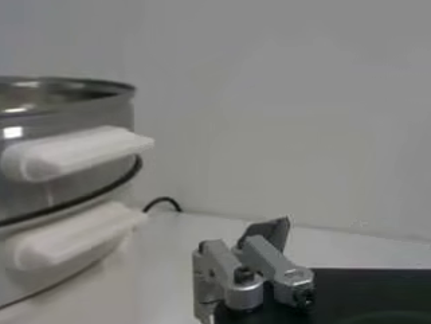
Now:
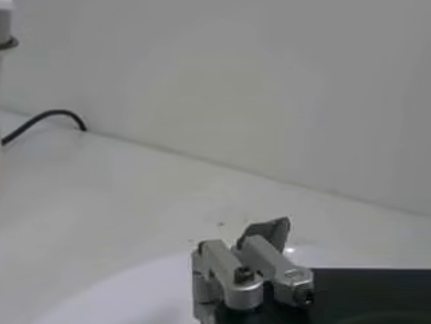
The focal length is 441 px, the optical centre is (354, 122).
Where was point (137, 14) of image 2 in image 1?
[214, 101]
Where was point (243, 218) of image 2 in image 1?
hidden
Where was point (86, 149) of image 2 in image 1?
[182, 228]
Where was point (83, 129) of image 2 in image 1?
[179, 210]
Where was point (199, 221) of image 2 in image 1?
hidden
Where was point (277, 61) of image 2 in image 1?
[346, 127]
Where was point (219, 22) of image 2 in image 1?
[289, 99]
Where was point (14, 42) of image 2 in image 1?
[139, 161]
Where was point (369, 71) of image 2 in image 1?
out of view
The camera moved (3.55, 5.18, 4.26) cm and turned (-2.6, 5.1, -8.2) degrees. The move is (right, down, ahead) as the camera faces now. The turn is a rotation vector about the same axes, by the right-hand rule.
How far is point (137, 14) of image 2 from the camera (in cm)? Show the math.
In image 1: (214, 101)
Lens distortion: small
With the camera's turn undone = (214, 101) rotated by (2.6, -5.1, 8.2) degrees = (175, 57)
Shift in y = 57 - 14 = 43 px
Pixels from centre = 57 - 122 = -65 px
Depth = (focal length * move down - pixels from centre * move ahead) / shift = (441 * 5.18 - (-65) * 4.26) / 43 = (2284.38 - (-276.9)) / 43 = 2561.28 / 43 = 59.6 cm
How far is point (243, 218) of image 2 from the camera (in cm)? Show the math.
In image 1: hidden, so can't triangulate
Depth ≈ 46.2 cm
